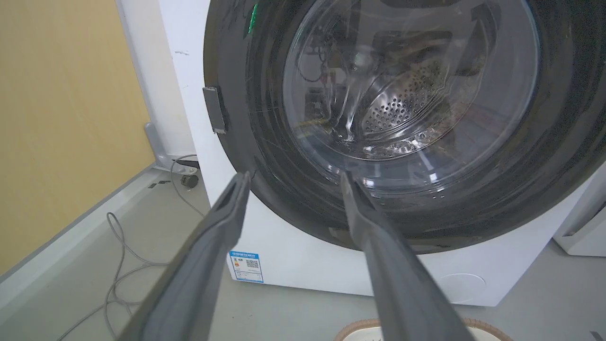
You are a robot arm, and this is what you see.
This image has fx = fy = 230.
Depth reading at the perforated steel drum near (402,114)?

The camera is 34.8 cm from the perforated steel drum near (402,114).

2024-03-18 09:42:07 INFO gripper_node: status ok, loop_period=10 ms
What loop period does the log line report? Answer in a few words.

10 ms

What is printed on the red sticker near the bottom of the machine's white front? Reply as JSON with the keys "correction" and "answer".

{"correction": "The sticker is blue and white, not red.", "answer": "Small print that is too blurry to read"}

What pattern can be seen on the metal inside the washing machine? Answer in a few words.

Small round holes

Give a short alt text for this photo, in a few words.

Gripper facing a front-loading washing machine

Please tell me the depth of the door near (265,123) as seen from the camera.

The door near (265,123) sits about 32.4 cm away.

